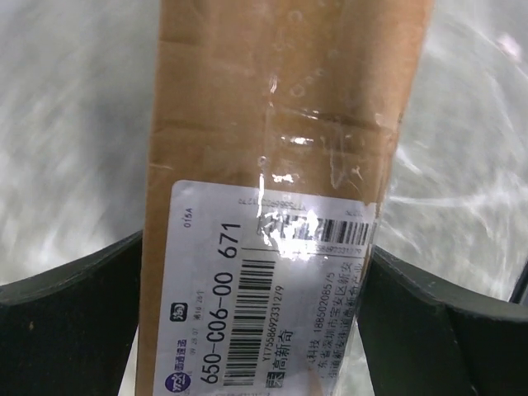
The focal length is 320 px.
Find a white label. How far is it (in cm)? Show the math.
Location: (265, 264)
Opposite edges: (162, 287), (354, 307)
Size in the image = √((354 − 162)² + (307 − 287)²) = 193 px
Physical size ≈ 6.2 cm
Distance = focal length × physical size / size in the image = 320 × 6.2 / 193 = 10.3 cm
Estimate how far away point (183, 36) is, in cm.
8.0
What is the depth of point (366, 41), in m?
0.09
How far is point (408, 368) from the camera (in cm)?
8.2
